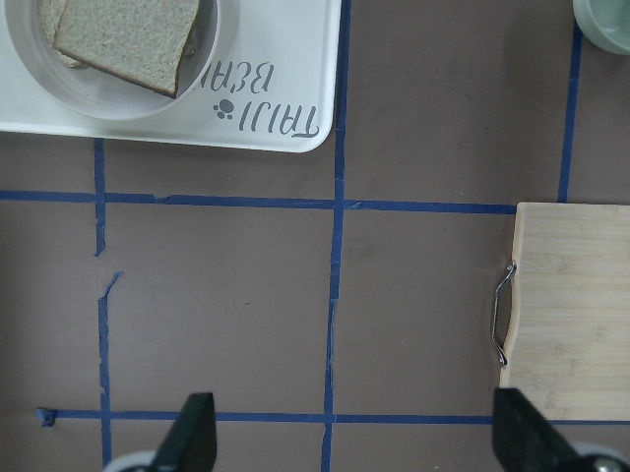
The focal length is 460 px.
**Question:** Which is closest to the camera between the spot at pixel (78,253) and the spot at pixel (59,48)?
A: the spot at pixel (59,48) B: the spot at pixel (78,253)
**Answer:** A

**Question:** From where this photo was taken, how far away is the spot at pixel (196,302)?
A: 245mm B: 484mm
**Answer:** B

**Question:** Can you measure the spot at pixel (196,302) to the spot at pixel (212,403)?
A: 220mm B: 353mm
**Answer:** B

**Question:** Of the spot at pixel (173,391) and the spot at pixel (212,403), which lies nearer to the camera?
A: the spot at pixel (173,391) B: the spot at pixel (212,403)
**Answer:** B

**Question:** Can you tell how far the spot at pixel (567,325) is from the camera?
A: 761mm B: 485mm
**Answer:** B

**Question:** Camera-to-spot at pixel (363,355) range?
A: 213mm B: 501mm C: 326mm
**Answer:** B

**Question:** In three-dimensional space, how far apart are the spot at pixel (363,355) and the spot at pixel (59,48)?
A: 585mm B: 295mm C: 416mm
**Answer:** C

